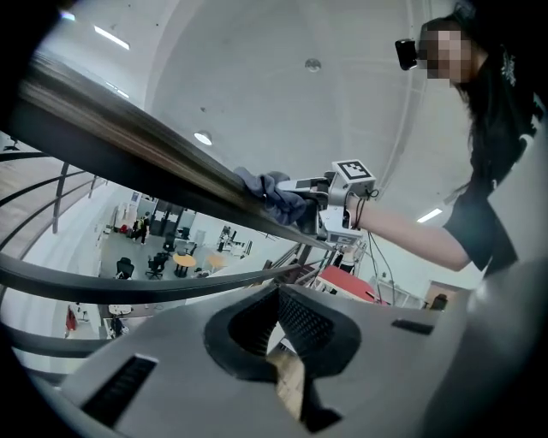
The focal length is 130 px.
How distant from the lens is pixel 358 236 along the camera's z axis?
0.639 feet

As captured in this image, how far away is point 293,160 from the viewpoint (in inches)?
191.26

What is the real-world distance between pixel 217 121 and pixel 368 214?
17.974 ft

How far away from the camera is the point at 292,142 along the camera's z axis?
12.997ft

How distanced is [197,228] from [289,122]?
27.342 ft

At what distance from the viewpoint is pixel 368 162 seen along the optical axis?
129.22 inches

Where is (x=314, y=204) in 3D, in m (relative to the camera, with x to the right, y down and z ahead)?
(0.077, -0.029, 0.255)

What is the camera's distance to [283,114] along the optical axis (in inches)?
116.43

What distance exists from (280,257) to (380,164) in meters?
4.434

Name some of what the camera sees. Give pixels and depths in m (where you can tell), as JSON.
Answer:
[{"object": "handrail", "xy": [136, 145]}, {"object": "cloth", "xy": [274, 196], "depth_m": 0.248}]

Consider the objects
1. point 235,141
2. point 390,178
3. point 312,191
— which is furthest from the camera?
point 235,141

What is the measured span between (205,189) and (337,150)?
4370 mm

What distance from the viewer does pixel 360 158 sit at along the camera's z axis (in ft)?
10.939

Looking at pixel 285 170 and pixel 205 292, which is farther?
pixel 285 170

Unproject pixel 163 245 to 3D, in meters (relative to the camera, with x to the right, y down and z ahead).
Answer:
(-5.559, 1.286, 5.126)

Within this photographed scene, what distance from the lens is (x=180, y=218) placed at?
7.248 m

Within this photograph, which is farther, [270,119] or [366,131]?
[270,119]

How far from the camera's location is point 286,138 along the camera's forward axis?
3862 mm
